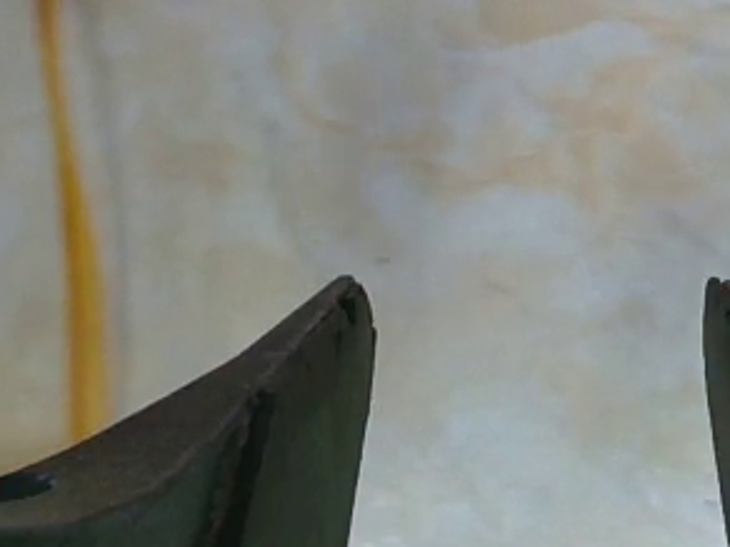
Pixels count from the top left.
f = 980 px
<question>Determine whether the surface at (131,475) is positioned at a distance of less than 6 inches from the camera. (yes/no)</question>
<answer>yes</answer>
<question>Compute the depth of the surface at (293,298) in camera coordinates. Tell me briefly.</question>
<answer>Roughly 10.7 inches.</answer>
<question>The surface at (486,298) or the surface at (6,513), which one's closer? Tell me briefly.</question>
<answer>the surface at (6,513)</answer>
